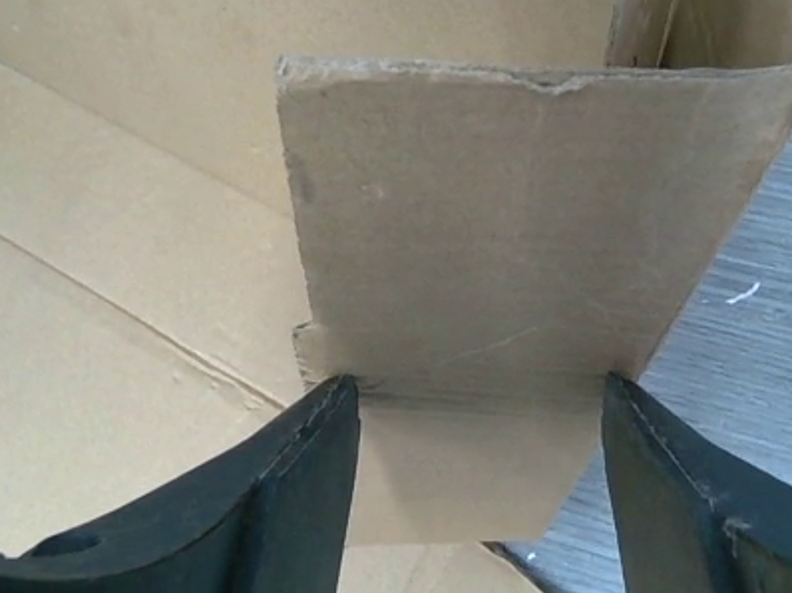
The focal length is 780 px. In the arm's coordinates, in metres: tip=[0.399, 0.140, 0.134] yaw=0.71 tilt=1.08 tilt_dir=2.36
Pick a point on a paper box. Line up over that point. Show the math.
Paper box: at (24, 402)
Where the gripper would land: (473, 391)
Error right in the image ≈ -0.189 m
Error up in the image ≈ 0.008 m
Image right, in the arm's axes = (cos(yaw), sin(yaw)) = (cos(0.71), sin(0.71)) = (0.758, 0.652)
Image up, in the arm's axes = (-sin(yaw), cos(yaw)) = (-0.652, 0.758)
Move = error right · image right + error up · image up = -0.189 · (0.758, 0.652) + 0.008 · (-0.652, 0.758) = (-0.148, -0.117) m
Goal = tip + move = (0.399, 0.140) + (-0.148, -0.117) = (0.251, 0.023) m
Length of the move = √((-0.148)² + (-0.117)²) = 0.189 m
Already lined up (within 0.02 m)? 0.189 ≥ 0.02, so no
